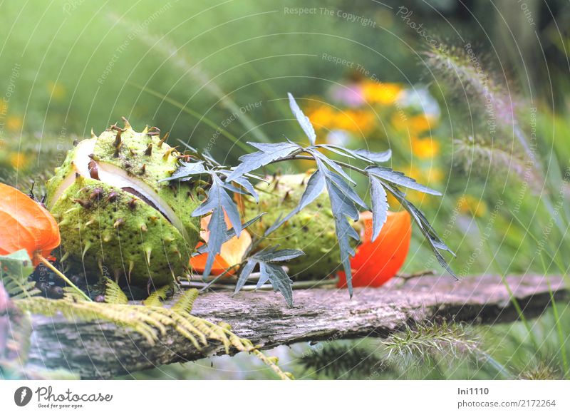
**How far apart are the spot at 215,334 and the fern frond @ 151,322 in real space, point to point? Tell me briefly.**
Around 2.1 centimetres, point to point.

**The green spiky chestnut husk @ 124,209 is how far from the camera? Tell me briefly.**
Depth: 30.1 centimetres.

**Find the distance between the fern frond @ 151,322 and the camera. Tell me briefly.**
About 28.4 centimetres from the camera.

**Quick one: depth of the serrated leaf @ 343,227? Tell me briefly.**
Roughly 29.8 centimetres.

